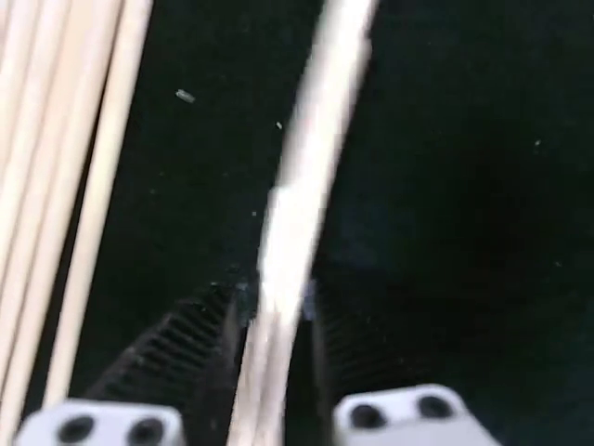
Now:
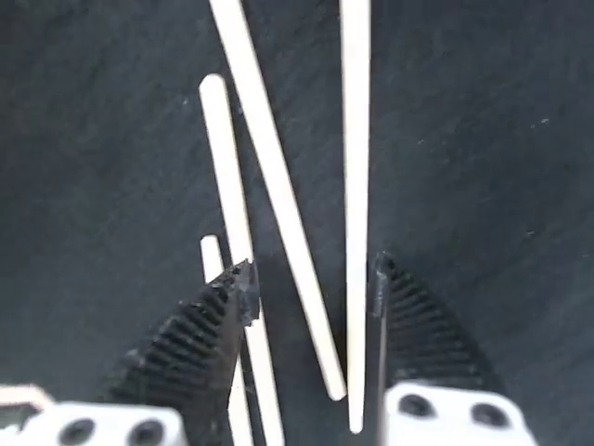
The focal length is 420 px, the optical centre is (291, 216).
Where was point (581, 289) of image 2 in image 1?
out of view
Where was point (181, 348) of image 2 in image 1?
on the gripper
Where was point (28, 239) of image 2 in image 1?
out of view
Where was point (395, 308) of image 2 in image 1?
on the gripper
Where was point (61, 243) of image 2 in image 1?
out of view
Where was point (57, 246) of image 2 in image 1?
out of view
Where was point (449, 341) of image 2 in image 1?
on the gripper
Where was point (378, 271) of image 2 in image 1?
moved
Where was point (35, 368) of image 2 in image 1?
out of view
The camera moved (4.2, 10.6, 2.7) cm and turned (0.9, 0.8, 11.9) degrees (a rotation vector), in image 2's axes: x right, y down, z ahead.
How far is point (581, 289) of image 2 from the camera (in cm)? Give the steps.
In image 1: out of view, so can't triangulate
Estimated depth ≈ 14.8 cm
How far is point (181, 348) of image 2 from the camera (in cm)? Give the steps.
In image 1: it moves with the camera, so can't triangulate
Estimated depth ≈ 9.2 cm
